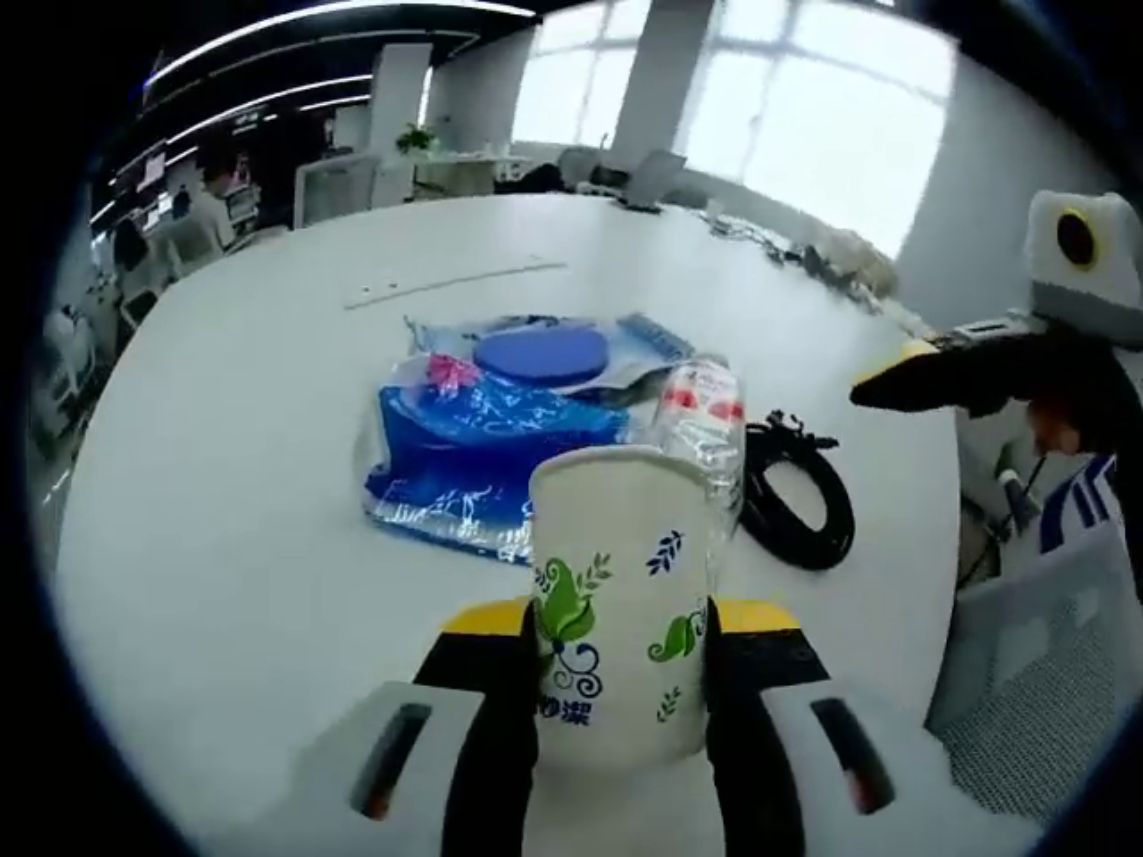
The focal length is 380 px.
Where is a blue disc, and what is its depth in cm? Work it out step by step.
Position in the image: (558, 356)
Endpoints: (475, 357), (608, 357)
Size in pixels = 608 - 475 = 133 px
Physical size ~ 10.1 cm
Depth = focal length * physical size / size in pixels = 380 * 10.1 / 133 = 28.9 cm
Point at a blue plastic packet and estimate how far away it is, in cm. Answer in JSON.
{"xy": [470, 432], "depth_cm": 18.1}
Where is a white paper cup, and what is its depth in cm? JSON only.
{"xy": [620, 525], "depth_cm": 8.9}
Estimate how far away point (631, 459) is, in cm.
9.3
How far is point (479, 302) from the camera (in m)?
0.352
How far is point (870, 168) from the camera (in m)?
1.374
